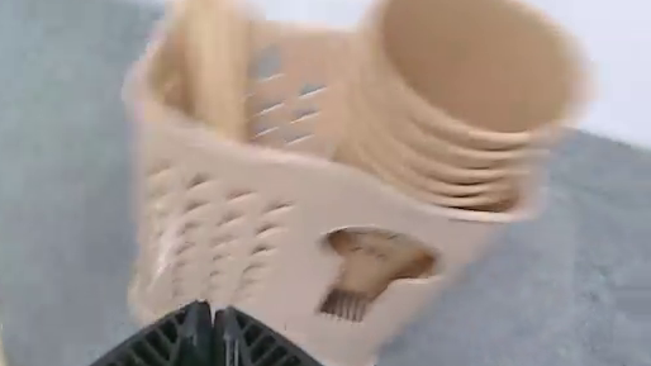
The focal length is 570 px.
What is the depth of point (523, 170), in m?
0.189
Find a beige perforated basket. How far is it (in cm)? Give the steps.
Position in the image: (243, 222)
Edge pixels: (135, 148), (486, 243)
Size in pixels = sqrt((486 - 135)**2 + (243 - 148)**2) = 364 px
Physical size ~ 13.3 cm
Depth = focal length * physical size / size in pixels = 570 * 13.3 / 364 = 20.8 cm
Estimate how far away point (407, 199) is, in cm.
19.4
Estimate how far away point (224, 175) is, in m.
0.207
